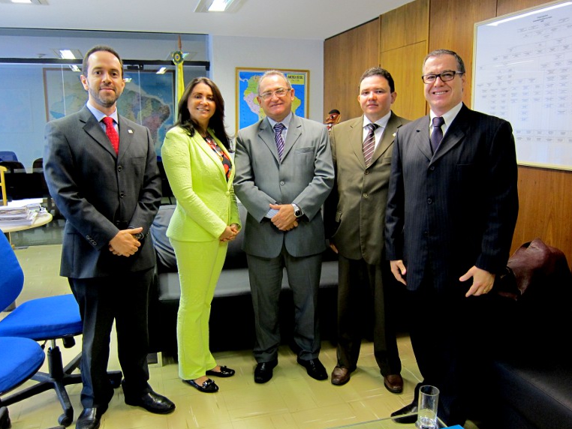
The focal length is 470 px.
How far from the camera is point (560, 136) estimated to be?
290cm

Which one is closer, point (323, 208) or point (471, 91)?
point (323, 208)

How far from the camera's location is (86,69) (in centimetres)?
211

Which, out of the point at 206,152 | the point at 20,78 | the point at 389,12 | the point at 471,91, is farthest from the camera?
the point at 20,78

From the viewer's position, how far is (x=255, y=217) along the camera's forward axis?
99.3 inches

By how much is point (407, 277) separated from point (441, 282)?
0.16 metres

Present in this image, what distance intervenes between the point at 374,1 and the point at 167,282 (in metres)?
3.25

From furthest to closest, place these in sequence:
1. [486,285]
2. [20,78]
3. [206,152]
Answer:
[20,78]
[206,152]
[486,285]

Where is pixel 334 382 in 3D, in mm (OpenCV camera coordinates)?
(269, 938, 2629)

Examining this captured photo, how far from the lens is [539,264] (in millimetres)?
2206

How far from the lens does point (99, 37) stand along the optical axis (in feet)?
20.6

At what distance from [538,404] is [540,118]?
1913mm

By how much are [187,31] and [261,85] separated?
407 centimetres

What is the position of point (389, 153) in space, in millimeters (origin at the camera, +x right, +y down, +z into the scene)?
(535, -317, 2446)

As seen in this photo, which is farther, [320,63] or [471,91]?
[320,63]

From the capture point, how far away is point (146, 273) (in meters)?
2.29

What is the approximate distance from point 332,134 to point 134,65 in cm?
470

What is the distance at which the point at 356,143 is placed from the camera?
8.35 feet

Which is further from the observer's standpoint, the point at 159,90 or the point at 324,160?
the point at 159,90

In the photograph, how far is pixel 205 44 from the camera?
21.5ft

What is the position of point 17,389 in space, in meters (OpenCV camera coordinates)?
(-1.48, 0.97, 2.59)

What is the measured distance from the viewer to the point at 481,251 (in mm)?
2004

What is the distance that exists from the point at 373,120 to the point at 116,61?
1.31m
